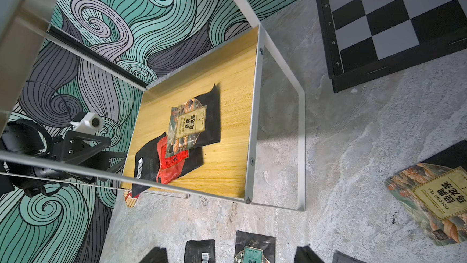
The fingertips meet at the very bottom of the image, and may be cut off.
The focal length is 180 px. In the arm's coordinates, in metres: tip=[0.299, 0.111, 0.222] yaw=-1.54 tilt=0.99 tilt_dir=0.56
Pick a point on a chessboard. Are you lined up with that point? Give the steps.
Chessboard: at (384, 32)
Going straight down, the gripper lands at: (321, 235)
Gap right in the picture ≈ 0.123 m
Gap up in the picture ≈ 0.241 m
Picture right, in the arm's axes = (cos(yaw), sin(yaw)) = (cos(-1.54), sin(-1.54)) = (0.031, -1.000)
Picture up, in the arm's axes = (-sin(yaw), cos(yaw)) = (1.000, 0.031)
Move = gap right * picture right + gap up * picture up = 0.123 * (0.031, -1.000) + 0.241 * (1.000, 0.031) = (0.245, -0.116) m
Target = tip + move = (0.299, 0.111) + (0.245, -0.116) = (0.544, -0.005) m
Distance to move = sqrt(0.245^2 + (-0.116)^2) = 0.271 m
Lined up (within 0.02 m)? 0.271 >= 0.02, so no
